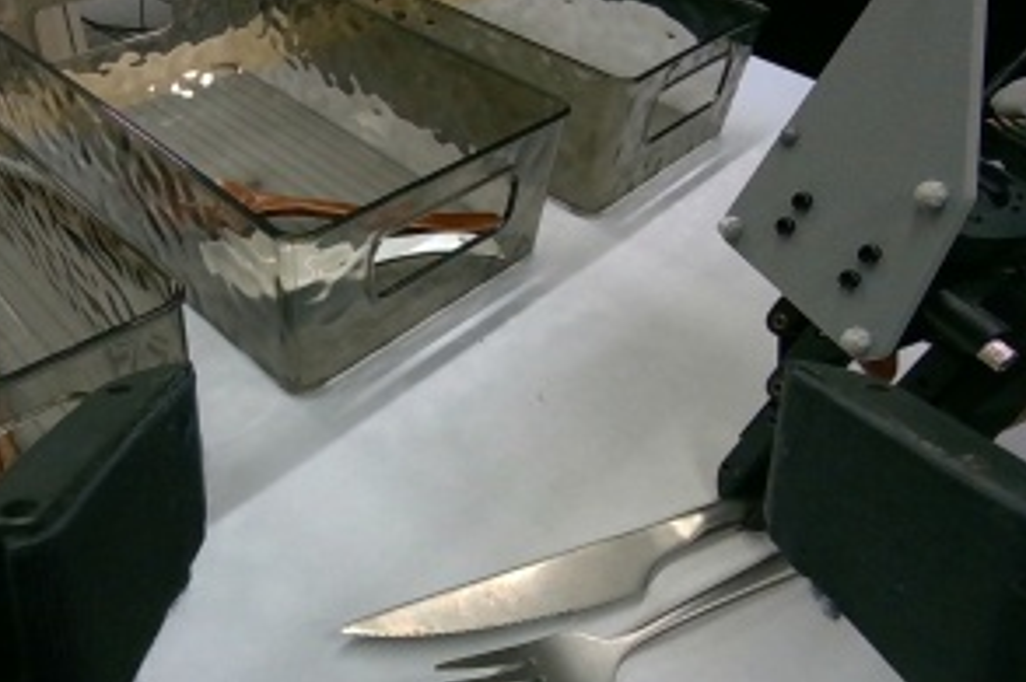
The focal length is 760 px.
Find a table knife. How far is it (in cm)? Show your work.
Position in the image: (600, 571)
Endpoints: (544, 561), (561, 614)
Span in pixels = √((561 - 544)² + (614 - 561)²) = 56 px
Actual span ≈ 1.8 cm
Depth = focal length × actual span / span in pixels = 760 × 1.8 / 56 = 24.4 cm
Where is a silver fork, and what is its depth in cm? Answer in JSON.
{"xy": [555, 673], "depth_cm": 22.7}
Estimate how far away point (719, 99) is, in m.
0.441
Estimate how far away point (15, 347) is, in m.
0.297
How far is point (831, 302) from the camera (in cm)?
17.1
